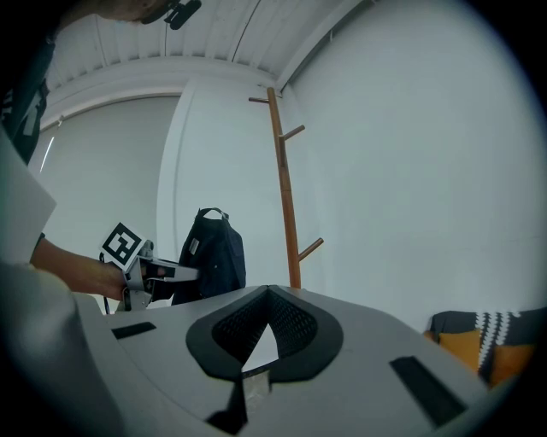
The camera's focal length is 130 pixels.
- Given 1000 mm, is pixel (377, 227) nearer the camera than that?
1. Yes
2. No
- 1. Yes
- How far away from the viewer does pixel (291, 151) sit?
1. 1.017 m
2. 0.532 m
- 1. 1.017 m
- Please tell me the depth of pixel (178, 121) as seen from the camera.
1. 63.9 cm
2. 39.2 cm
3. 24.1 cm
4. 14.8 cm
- 1. 63.9 cm
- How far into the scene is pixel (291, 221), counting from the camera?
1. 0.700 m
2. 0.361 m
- 2. 0.361 m
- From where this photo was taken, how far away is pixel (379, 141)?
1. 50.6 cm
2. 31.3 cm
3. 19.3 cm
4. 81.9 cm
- 1. 50.6 cm
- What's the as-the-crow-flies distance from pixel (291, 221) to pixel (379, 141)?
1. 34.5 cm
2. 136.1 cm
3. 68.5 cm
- 3. 68.5 cm
